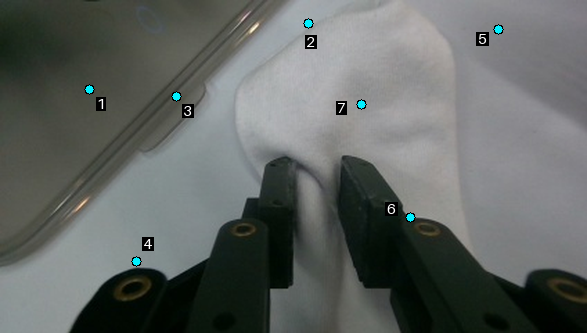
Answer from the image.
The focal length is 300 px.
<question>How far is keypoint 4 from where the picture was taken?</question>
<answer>Looks like 12.9 cm.</answer>
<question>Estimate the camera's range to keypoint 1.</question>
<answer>It's roughly 16.0 cm from the lens.</answer>
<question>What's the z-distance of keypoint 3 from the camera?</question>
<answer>Estimated at 14.6 cm.</answer>
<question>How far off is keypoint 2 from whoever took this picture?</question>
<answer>It's 14.1 cm away.</answer>
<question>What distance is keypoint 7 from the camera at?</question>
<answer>9.8 cm from the camera.</answer>
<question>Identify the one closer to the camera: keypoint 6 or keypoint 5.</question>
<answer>Keypoint 6, it seems.</answer>
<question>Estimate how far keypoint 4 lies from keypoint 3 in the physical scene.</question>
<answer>Just about 7.8 cm.</answer>
